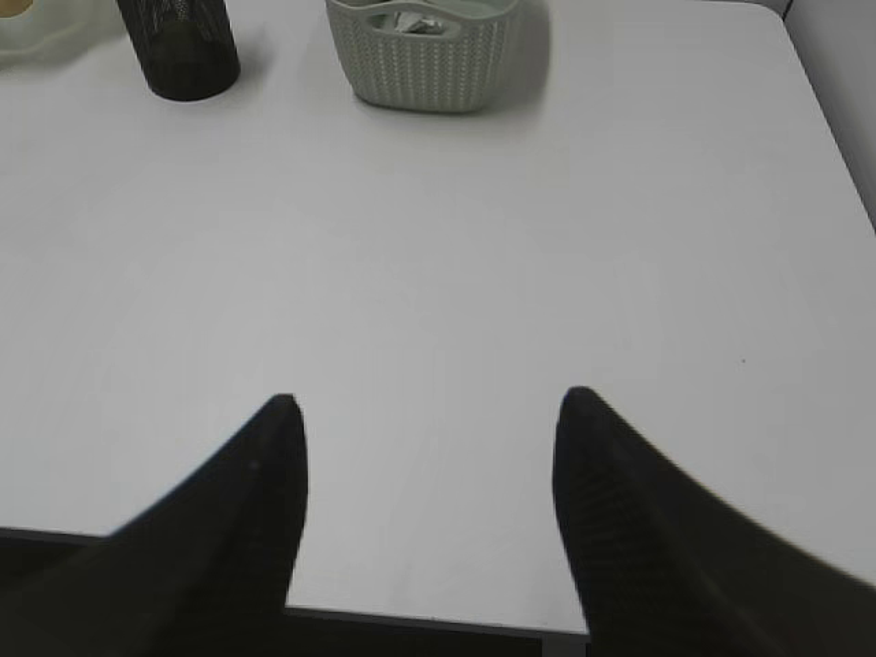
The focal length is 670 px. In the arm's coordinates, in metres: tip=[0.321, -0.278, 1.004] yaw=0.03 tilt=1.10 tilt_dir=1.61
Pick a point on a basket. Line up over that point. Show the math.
Basket: pixel (424, 62)
Where the gripper would land: below the image
Gap right in the image ≈ -0.001 m
Gap up in the image ≈ 0.387 m
Image right, in the arm's axes = (cos(yaw), sin(yaw)) = (cos(0.03), sin(0.03)) = (1.000, 0.030)
Image up, in the arm's axes = (-sin(yaw), cos(yaw)) = (-0.030, 1.000)
Move = gap right · image right + gap up · image up = -0.001 · (1.000, 0.030) + 0.387 · (-0.030, 1.000) = (-0.013, 0.387) m
New position = tip + move = (0.321, -0.278) + (-0.013, 0.387) = (0.308, 0.109) m
Length of the move = √((-0.013)² + 0.387²) = 0.387 m
Already lined up (within 0.02 m)? 0.387 ≥ 0.02, so no
